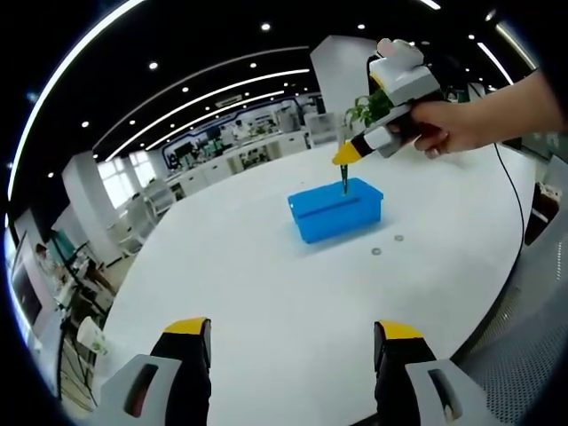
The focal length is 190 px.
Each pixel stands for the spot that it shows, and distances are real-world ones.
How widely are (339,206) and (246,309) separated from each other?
29.4cm

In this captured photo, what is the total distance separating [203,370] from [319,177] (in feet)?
1.999

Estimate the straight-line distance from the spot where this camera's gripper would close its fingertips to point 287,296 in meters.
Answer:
0.139

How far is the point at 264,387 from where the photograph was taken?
148 millimetres

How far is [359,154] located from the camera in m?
0.213

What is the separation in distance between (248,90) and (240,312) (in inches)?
223.85

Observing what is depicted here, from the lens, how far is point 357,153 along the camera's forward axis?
0.212 meters

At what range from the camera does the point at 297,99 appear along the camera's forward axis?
4522mm

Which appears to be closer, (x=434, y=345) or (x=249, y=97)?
(x=434, y=345)

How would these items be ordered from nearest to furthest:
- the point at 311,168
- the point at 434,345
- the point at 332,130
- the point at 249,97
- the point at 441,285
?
the point at 434,345, the point at 441,285, the point at 311,168, the point at 332,130, the point at 249,97

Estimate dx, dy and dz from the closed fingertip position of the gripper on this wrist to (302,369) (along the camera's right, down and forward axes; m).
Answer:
(0.005, 0.088, 0.045)

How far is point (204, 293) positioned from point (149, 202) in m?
2.878

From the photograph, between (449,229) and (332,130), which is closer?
(449,229)

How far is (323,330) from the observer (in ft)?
0.638

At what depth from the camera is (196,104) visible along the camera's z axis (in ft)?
12.197

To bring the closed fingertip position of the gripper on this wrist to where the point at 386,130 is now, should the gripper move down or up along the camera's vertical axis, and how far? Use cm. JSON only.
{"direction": "up", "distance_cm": 17.1}

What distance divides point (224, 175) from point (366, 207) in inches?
99.50

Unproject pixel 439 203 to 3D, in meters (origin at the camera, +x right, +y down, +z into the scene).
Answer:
(0.321, -0.062, 0.322)

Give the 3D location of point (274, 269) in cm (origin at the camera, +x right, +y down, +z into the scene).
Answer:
(-3.3, 6.2, 30.3)

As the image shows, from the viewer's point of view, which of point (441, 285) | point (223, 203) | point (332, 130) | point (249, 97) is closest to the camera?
point (441, 285)

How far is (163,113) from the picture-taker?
10.088 feet

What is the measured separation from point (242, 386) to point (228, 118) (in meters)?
5.755

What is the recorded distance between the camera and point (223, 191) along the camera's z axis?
0.812 m

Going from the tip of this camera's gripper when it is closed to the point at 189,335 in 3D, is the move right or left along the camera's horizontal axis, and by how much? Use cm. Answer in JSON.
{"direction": "left", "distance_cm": 5.9}

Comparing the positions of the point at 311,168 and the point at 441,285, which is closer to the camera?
the point at 441,285

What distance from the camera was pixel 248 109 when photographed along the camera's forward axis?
4407 millimetres

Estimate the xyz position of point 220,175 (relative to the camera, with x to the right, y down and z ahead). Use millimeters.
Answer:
(-1049, -798, 2430)
